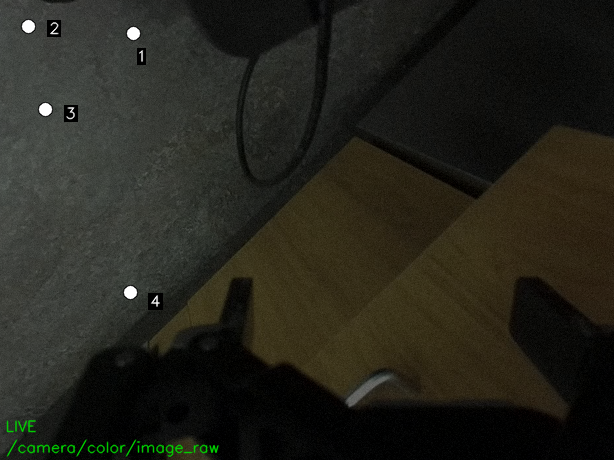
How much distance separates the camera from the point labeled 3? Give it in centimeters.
Roughly 82.3 cm from the viewpoint.
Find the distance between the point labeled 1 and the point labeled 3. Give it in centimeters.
It's about 20.3 cm.
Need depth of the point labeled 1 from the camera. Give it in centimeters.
Looks like 82.6 cm.
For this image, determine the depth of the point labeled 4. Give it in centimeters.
99.7 cm, roughly.
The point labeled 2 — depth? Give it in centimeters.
Approximately 77.1 cm.
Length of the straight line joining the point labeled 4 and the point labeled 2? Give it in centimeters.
My estimate is 52.3 cm.
